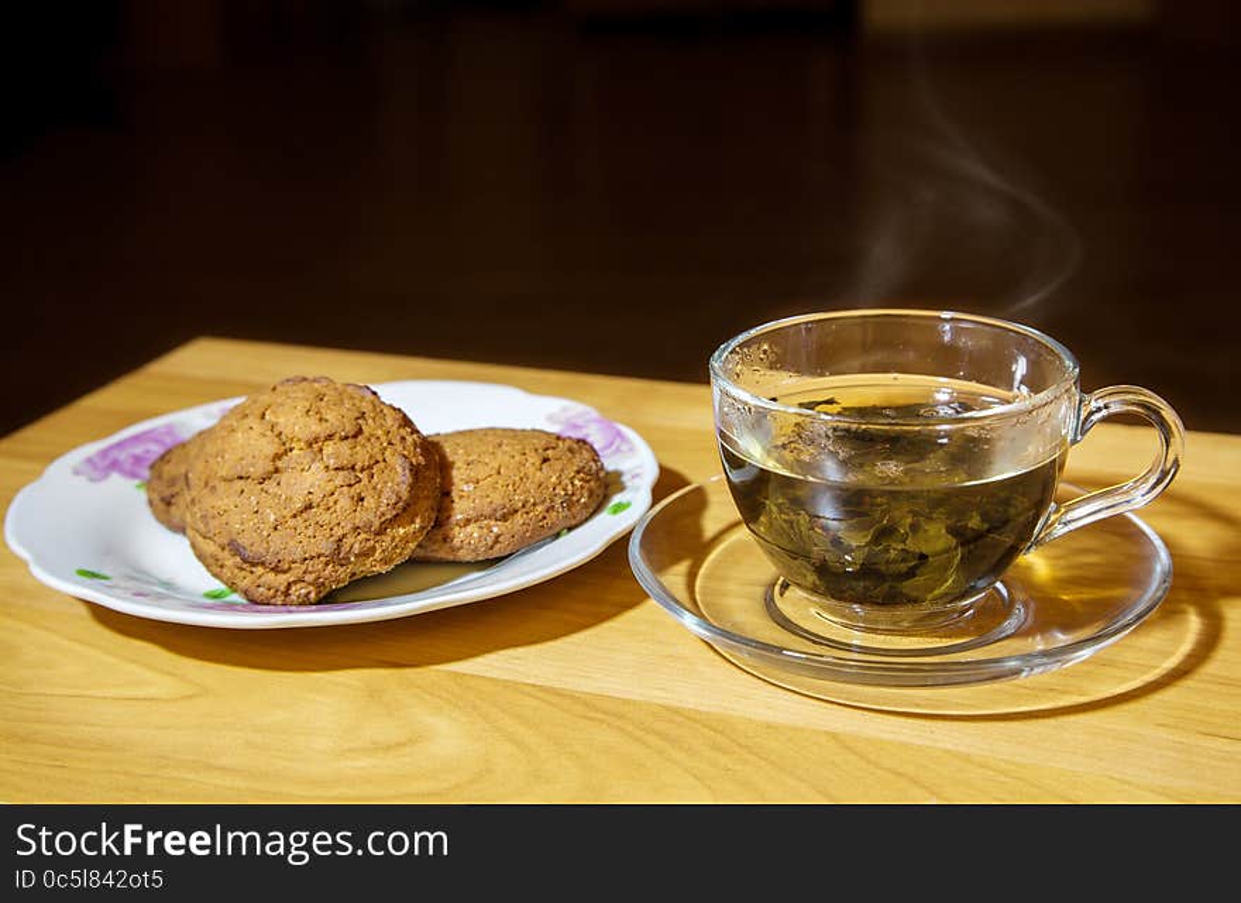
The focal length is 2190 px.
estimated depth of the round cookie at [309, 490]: 56 centimeters.
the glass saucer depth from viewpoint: 54 centimeters.
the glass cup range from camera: 52 centimeters.
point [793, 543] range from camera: 54 centimeters.
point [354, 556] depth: 56 centimeters.
